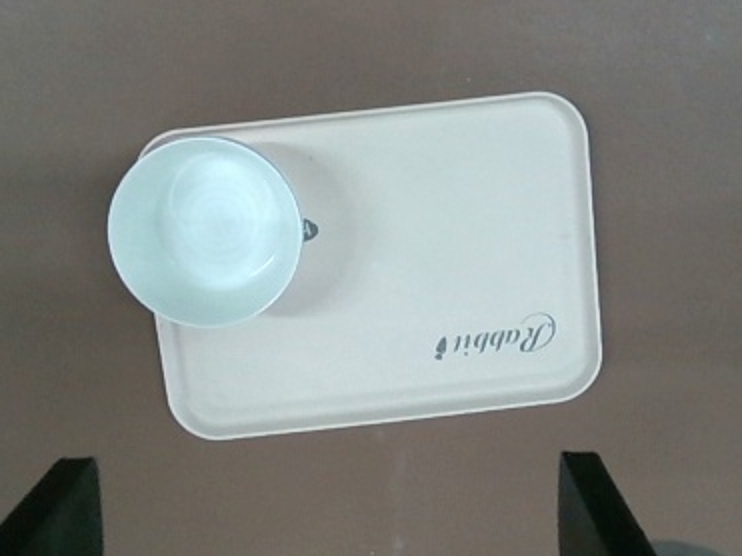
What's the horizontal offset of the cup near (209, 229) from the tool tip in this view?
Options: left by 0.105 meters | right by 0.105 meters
left by 0.105 meters
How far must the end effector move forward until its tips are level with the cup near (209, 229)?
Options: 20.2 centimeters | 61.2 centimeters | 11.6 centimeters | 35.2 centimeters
35.2 centimeters
